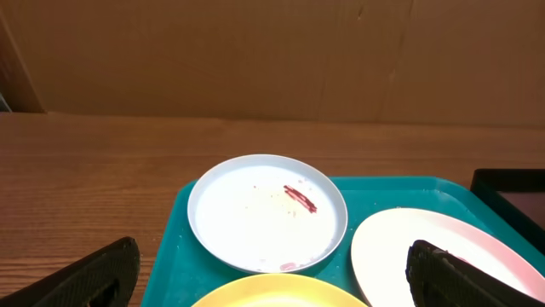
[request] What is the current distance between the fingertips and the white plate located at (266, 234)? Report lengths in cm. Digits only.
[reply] 22.7
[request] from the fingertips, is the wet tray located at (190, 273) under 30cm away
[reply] Yep.
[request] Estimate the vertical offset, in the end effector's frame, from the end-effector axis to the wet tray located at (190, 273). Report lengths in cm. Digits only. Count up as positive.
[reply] -15.0
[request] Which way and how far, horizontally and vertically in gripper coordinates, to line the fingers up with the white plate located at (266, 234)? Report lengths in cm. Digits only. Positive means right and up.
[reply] (-0.9, -14.8)
